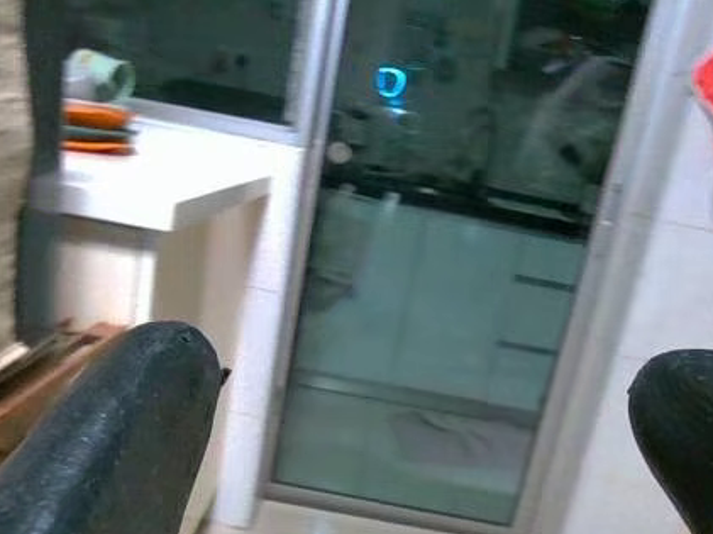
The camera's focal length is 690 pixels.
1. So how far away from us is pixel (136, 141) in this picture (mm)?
about 1103 millimetres
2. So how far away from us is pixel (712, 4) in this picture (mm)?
about 1023 millimetres
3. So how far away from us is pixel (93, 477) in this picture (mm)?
about 64 millimetres
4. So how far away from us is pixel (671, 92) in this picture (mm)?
about 1075 millimetres
